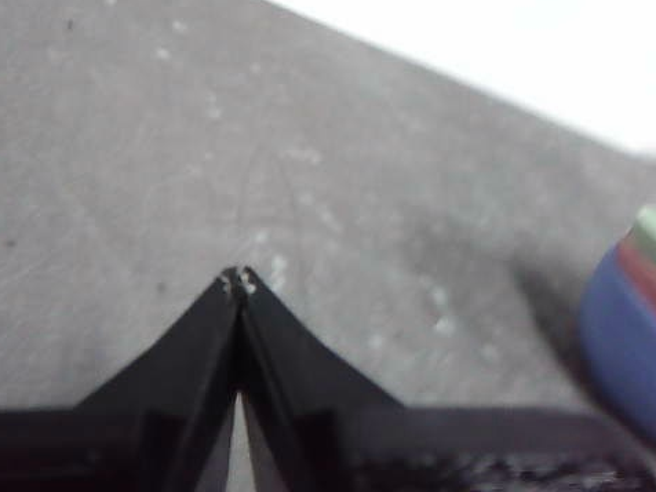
The side of the gripper that the blue bowl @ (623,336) is on is the right.
Depth-wise, along the approach, the blue bowl lies in front of the fingers by 203mm.
In the wrist camera image, the vertical offset of the blue bowl from the gripper's pointing line is 160mm down.
